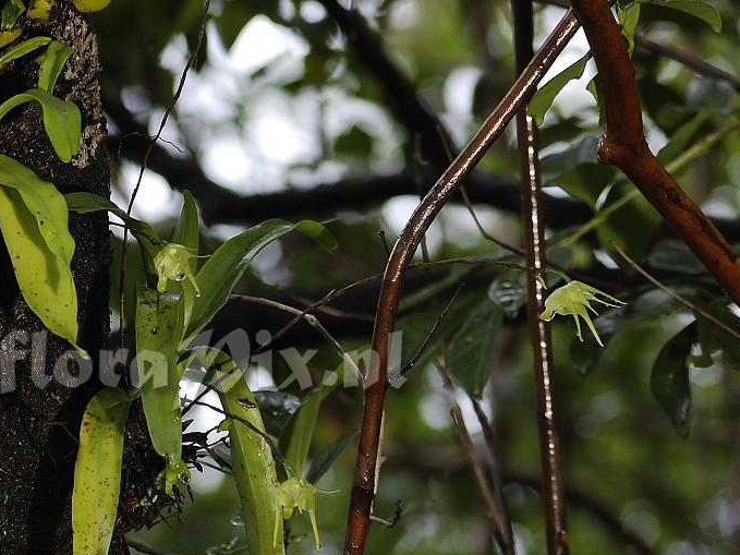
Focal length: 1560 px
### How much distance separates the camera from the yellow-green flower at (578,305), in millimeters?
687 mm

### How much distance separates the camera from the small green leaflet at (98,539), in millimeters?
661 mm

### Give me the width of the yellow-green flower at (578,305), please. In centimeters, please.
3.5 cm

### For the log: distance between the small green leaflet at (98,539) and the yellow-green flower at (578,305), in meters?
0.233 m

